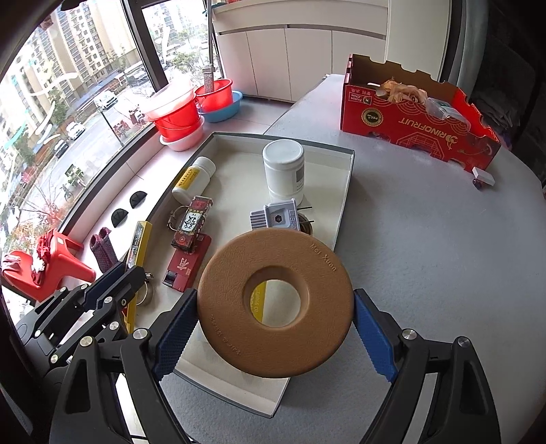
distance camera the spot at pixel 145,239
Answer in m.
Roughly 0.158 m from the viewpoint.
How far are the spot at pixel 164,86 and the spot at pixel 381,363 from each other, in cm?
About 163.9 cm, straight-line.
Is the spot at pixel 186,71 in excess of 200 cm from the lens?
no
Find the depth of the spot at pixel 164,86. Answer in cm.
102.5 cm.
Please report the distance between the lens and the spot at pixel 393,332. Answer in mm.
I'd estimate 71 mm.
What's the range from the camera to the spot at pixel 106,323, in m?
Close to 0.094 m.
